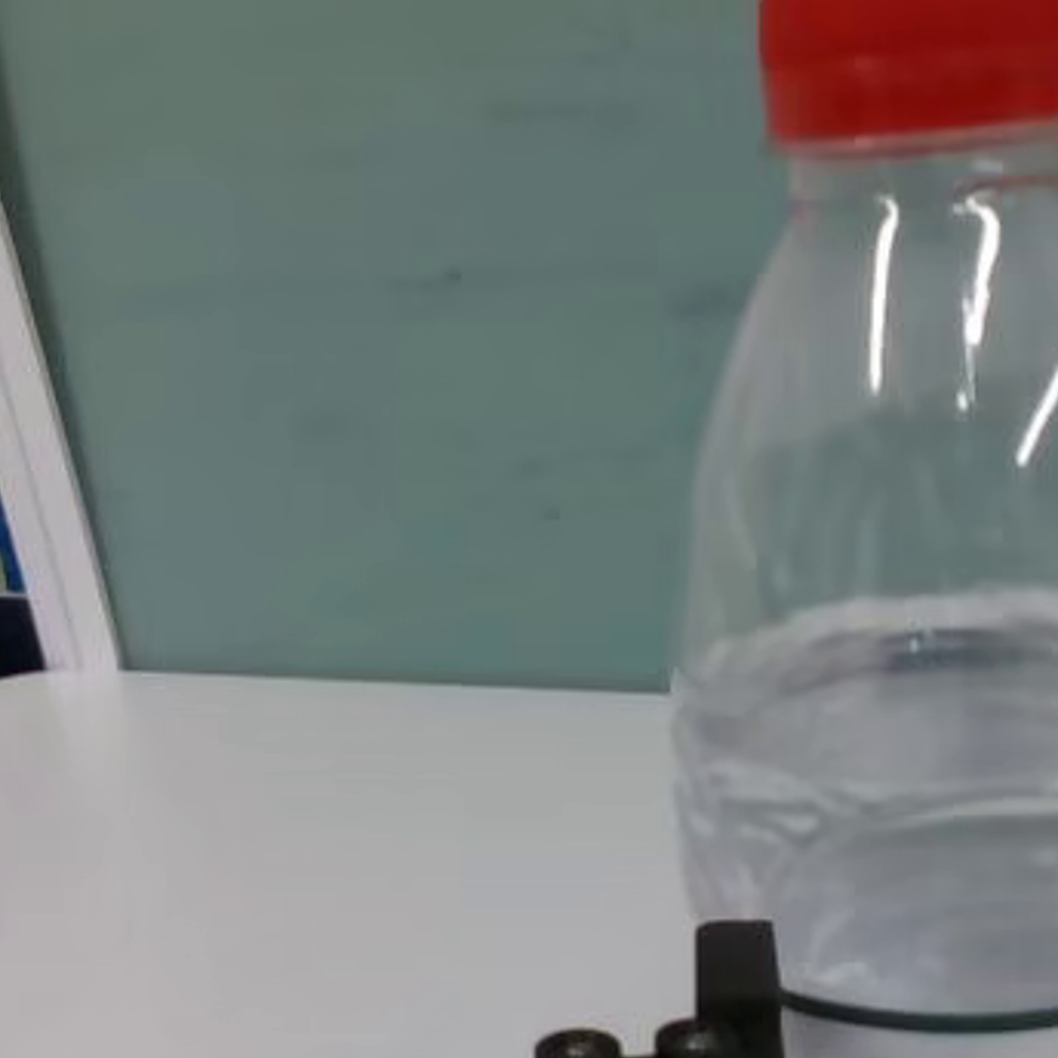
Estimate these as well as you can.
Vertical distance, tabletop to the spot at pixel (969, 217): 20.0 cm
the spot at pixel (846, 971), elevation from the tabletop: 13.1 cm
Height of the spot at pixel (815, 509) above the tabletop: 17.5 cm
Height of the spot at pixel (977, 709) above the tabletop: 15.7 cm
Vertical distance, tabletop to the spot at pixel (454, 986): 0.0 cm
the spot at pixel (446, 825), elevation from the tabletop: 0.0 cm
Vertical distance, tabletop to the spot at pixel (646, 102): 21.4 cm
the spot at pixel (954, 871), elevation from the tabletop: 14.2 cm
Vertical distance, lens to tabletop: 21.4 cm
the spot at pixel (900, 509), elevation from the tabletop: 17.5 cm
